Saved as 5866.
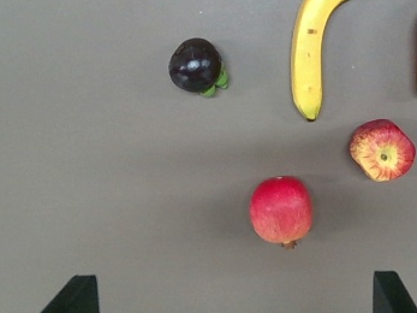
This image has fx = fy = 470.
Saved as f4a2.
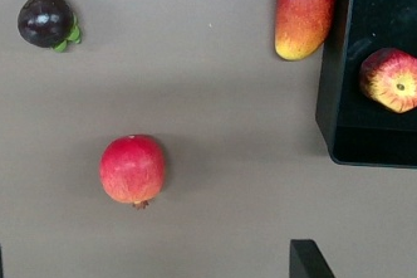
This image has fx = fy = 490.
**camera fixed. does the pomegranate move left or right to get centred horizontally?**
right

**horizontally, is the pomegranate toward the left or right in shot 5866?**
right

